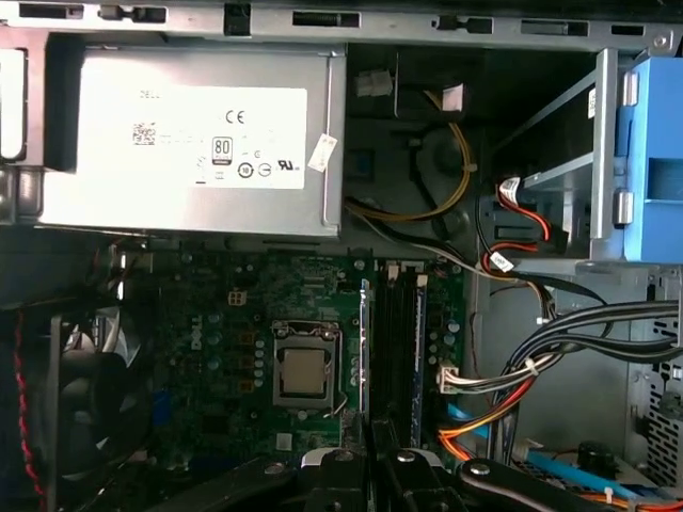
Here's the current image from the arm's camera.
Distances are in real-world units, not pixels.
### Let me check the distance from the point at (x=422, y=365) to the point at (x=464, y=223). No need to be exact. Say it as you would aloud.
Eleven centimetres

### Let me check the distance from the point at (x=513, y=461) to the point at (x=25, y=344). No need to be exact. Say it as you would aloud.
Twenty-nine centimetres

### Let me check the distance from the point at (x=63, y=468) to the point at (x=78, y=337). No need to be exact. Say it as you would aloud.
Six centimetres

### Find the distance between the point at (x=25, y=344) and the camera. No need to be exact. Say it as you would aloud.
Eighteen centimetres

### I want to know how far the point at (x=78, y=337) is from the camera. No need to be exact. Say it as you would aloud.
Twenty centimetres

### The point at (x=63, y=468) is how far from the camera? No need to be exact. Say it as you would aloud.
Nineteen centimetres

